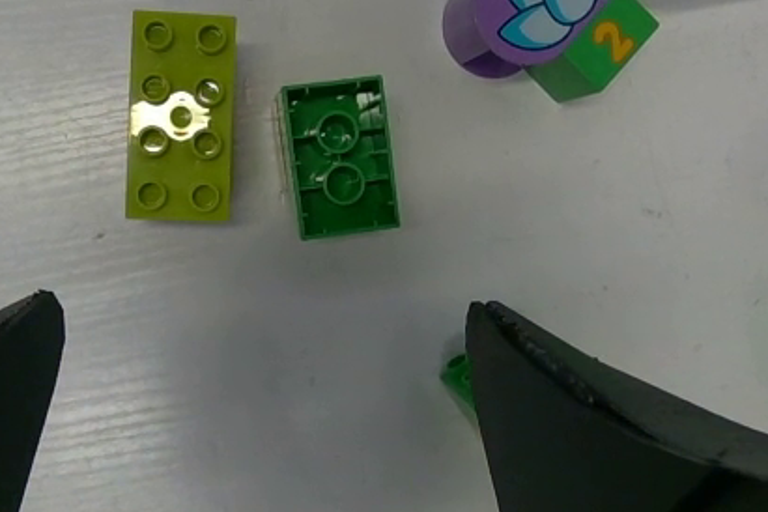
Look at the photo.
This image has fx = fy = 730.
- Is the green lego at (184, 53) lost if only the left half of the frame is kept?
- No
- Interpolating halfway from the green lego at (184, 53) toward the green brick at (619, 32), is the new point to the left or right of where you started?
- Right
- Which way does the green brick at (619, 32) travel if it's shoved outward, away from the photo's middle, right or left?
- Right
